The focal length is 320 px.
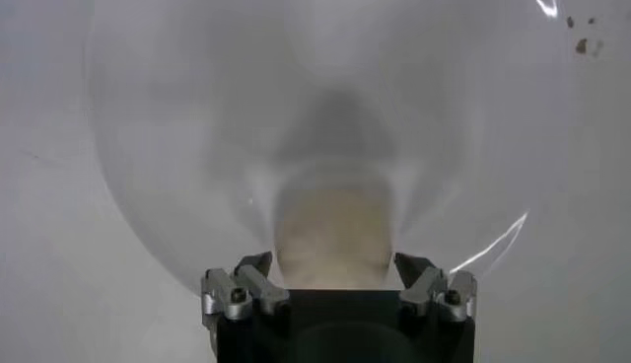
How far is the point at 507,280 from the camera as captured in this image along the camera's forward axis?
10.62 inches

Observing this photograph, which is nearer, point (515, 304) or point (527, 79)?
point (527, 79)

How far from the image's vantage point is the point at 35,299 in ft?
0.800

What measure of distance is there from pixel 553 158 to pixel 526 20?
0.323 feet

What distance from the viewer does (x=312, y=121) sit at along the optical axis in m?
0.233

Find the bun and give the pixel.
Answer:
[330,238]

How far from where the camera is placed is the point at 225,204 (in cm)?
23.7

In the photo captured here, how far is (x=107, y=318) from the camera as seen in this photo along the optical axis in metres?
0.250

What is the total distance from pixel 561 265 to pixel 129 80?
0.361 m

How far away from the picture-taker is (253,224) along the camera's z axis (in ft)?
0.792

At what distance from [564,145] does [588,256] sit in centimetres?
10.0

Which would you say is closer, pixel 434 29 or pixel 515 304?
pixel 434 29

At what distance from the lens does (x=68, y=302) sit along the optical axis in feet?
0.807

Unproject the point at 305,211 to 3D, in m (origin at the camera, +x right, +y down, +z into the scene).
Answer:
(-0.010, 0.021, 0.236)

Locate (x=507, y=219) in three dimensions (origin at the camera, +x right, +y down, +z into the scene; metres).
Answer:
(0.141, 0.027, 0.241)

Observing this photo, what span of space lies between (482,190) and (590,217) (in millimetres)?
107

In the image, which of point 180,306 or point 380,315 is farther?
point 180,306

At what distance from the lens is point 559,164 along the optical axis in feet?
0.843
